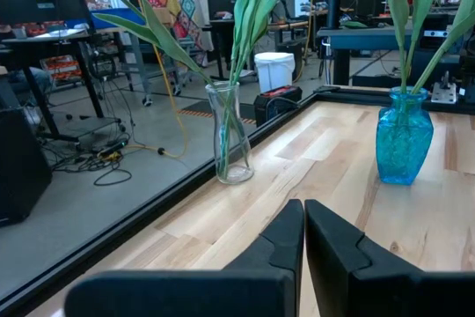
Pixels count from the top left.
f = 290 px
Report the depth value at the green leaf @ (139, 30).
0.284 meters
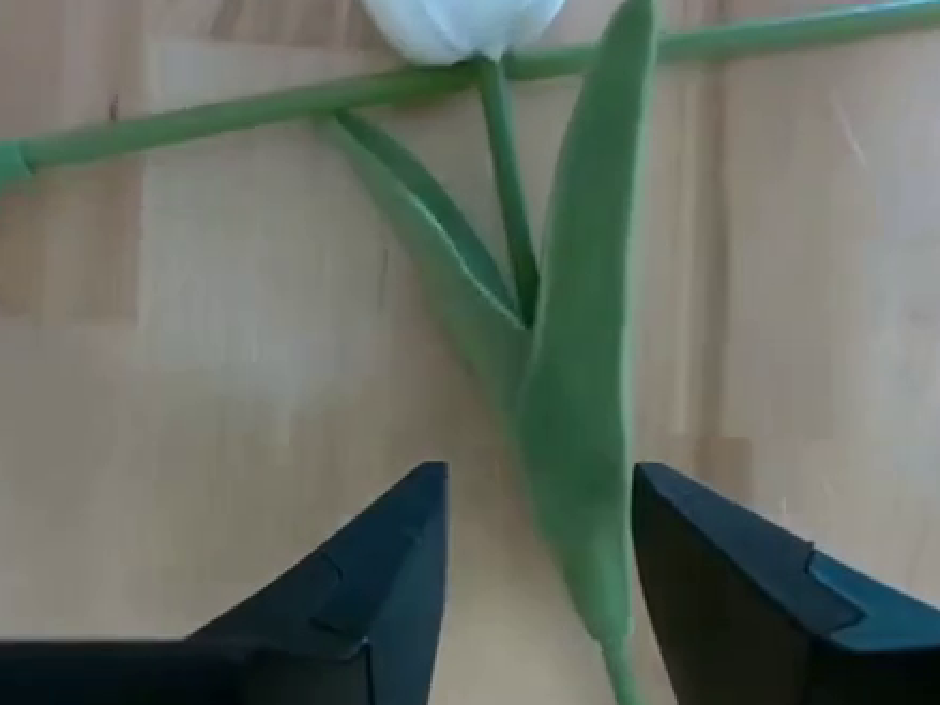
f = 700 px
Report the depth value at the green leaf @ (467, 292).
0.112 meters
